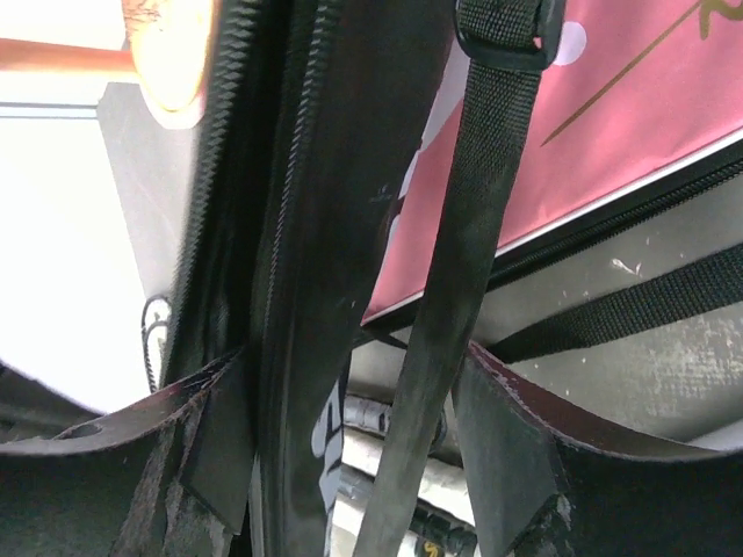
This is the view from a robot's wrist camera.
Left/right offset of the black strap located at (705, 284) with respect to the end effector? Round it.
Close to 13 cm right.
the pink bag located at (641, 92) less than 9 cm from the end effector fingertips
no
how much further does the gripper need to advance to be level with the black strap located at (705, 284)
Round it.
Approx. 3 cm.
